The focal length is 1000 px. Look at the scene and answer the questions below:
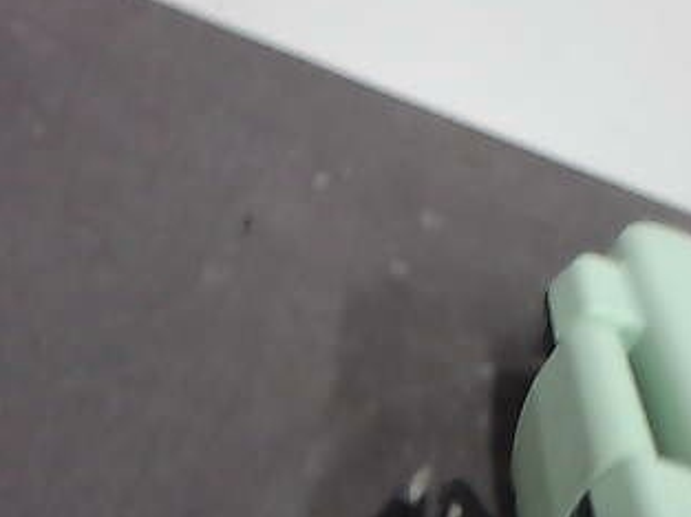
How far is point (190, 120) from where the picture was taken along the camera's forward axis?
0.56 m

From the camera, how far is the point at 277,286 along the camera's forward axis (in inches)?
17.17

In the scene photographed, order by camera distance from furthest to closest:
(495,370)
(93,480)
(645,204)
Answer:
(645,204) → (495,370) → (93,480)

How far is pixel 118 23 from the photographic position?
2.116 ft

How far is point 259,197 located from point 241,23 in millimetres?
256

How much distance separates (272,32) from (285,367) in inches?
15.43

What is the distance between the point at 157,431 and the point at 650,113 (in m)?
0.51

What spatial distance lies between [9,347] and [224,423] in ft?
0.24

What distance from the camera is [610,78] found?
71.5cm

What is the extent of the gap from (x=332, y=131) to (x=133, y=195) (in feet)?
0.62

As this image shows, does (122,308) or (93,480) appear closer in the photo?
(93,480)

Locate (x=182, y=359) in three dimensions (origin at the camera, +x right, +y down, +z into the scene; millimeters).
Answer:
(-59, 37, 370)

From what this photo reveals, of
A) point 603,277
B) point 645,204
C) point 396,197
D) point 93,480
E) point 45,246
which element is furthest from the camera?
point 645,204

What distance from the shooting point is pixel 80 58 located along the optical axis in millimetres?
576

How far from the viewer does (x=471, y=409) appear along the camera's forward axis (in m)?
0.41

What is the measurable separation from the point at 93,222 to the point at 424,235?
182 mm

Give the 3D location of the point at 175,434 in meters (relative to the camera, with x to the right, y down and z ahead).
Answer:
(-0.055, 0.058, 0.334)

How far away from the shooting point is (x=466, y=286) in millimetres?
500

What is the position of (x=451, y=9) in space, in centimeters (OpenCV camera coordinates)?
(7.4, -17.4, 70.3)

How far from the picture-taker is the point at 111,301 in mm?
384

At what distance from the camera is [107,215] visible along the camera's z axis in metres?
0.44

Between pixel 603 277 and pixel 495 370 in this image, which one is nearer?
pixel 603 277
